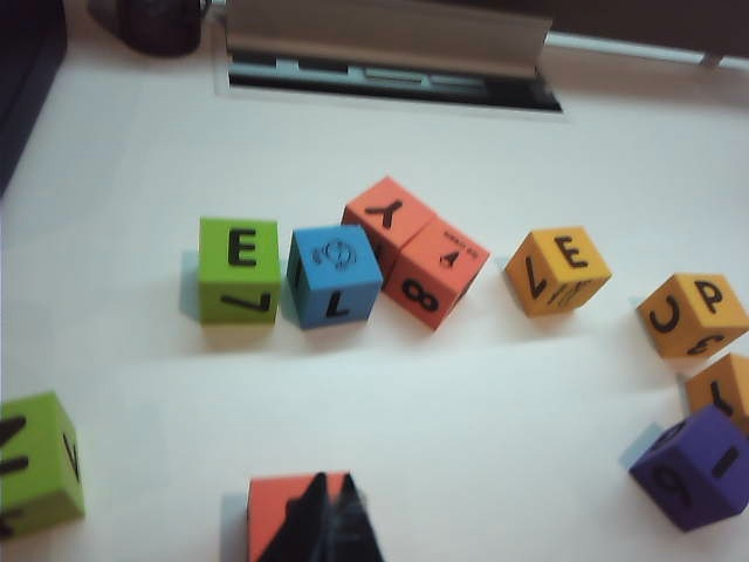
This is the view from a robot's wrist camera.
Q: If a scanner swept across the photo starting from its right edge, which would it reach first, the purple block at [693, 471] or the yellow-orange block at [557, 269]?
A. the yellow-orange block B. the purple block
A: B.
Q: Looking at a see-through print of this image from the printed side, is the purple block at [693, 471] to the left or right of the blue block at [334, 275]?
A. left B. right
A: B.
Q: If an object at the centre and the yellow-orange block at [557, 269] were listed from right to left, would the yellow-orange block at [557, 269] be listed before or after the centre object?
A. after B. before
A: B.
